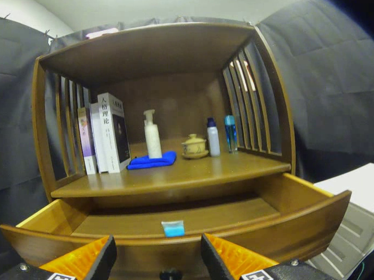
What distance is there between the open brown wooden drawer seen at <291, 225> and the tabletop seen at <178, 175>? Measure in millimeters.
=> approx 262 mm
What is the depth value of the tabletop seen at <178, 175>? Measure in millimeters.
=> It's about 369 mm away.
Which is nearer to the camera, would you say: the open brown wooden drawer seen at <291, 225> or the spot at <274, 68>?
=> It looks like the open brown wooden drawer seen at <291, 225> is nearer.
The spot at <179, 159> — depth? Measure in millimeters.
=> 565 mm or so.
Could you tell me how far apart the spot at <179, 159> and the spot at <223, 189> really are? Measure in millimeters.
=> Around 176 mm.
